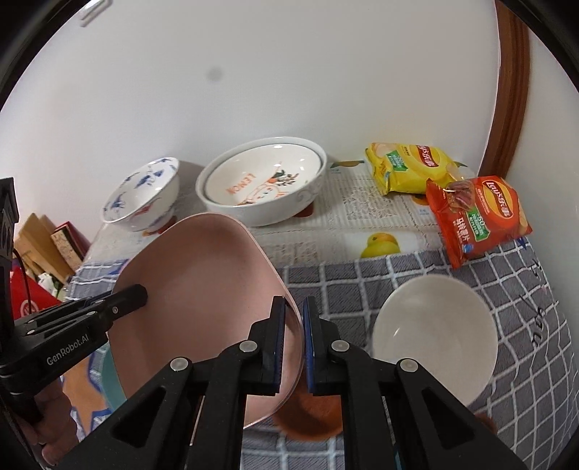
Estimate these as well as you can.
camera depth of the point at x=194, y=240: 149 mm
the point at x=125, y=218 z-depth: 270 mm
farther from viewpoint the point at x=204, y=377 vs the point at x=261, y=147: The point at x=261, y=147
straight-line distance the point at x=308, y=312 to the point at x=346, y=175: 336 mm
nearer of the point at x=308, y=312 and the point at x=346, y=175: The point at x=308, y=312
